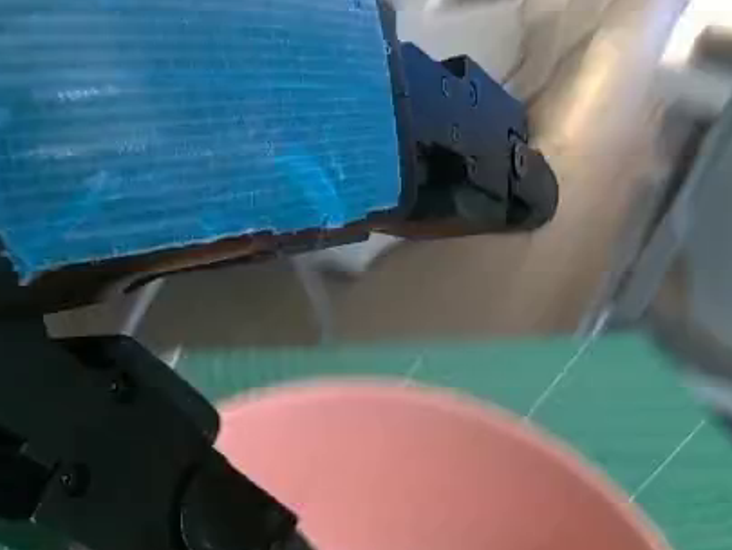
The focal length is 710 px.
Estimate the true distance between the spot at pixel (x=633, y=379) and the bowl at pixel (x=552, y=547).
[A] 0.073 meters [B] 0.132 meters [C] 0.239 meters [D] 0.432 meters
[C]
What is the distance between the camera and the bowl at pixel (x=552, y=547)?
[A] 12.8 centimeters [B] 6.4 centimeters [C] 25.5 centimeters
[C]
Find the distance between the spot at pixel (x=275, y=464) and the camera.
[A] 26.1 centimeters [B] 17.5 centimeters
[A]
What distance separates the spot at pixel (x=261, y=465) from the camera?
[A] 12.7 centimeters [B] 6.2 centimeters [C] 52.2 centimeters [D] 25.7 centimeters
[D]
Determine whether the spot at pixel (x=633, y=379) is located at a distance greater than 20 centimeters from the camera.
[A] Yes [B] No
[A]
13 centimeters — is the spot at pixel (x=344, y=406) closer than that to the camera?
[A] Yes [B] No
[B]
